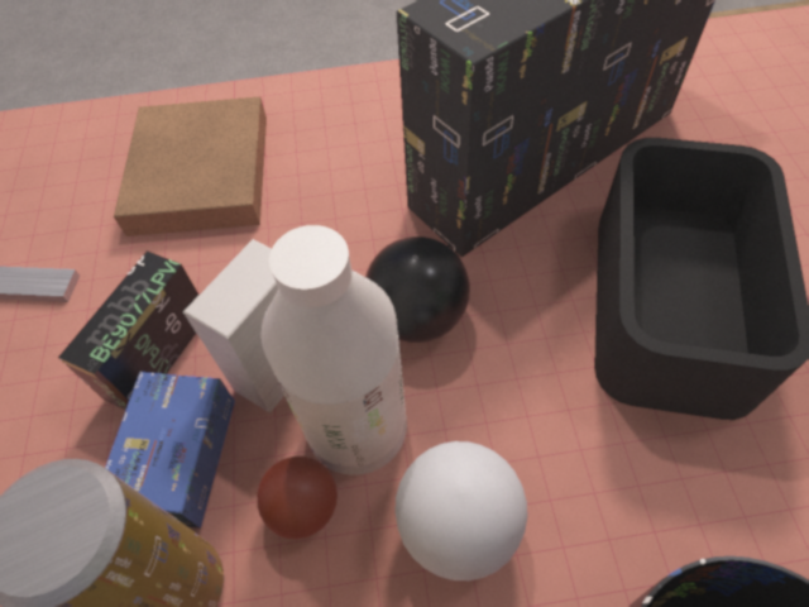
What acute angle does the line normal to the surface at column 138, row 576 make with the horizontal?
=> 0°
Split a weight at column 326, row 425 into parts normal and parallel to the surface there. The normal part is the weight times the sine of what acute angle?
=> 0°
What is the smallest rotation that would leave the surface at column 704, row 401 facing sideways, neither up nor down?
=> 0°
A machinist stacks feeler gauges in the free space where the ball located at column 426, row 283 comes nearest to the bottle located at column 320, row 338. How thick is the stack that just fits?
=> 0.021 m
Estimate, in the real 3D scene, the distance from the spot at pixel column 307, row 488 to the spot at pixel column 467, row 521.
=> 0.085 m
